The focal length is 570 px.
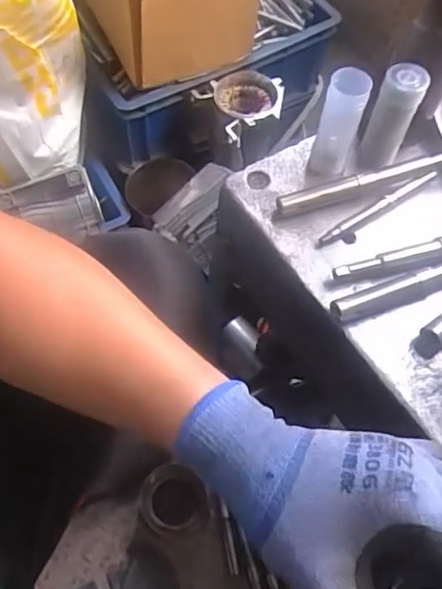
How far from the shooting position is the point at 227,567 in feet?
2.608

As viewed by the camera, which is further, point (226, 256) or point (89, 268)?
point (226, 256)

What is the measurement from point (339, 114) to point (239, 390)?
0.284 metres

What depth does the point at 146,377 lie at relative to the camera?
34.3 cm

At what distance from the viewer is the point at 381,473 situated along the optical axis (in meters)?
0.293

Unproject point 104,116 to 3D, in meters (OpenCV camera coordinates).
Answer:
(-0.180, -0.275, 0.850)

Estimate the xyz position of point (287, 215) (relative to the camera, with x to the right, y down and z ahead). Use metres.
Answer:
(0.060, -0.075, 0.532)

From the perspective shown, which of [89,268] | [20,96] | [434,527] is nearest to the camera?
[434,527]

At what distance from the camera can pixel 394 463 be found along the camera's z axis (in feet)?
0.971

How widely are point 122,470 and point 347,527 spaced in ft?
1.767

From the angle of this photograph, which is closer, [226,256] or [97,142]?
[226,256]

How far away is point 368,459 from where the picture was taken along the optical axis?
30.1 centimetres

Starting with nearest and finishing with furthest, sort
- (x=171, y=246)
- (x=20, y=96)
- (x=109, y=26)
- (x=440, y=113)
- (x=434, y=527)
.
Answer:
(x=434, y=527), (x=171, y=246), (x=440, y=113), (x=20, y=96), (x=109, y=26)

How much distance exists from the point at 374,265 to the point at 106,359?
0.264 m

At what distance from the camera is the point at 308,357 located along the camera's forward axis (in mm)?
808

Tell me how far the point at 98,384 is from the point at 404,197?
0.348 m

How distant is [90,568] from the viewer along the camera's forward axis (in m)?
0.782

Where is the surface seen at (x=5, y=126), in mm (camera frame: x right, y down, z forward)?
(-300, -234, 754)

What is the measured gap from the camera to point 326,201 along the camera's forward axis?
534 mm

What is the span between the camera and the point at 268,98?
0.847 metres

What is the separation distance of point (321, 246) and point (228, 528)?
1.547 feet

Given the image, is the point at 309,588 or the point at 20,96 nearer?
the point at 309,588

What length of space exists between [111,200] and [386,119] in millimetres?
490
